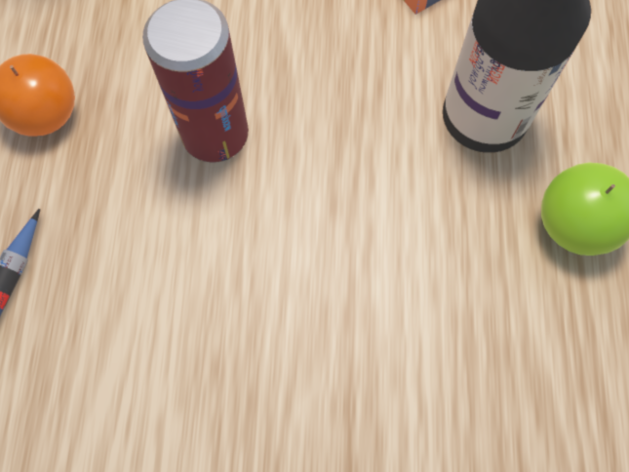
less depth (the can seen at (198, 77) vs the marker seen at (1, 283)) = can
more distant: the bottle seen at (517, 46) or the surface at (259, 98) = surface at (259, 98)
line length the surface at (362, 179) to the can seen at (198, 77) (centimetres) = 16
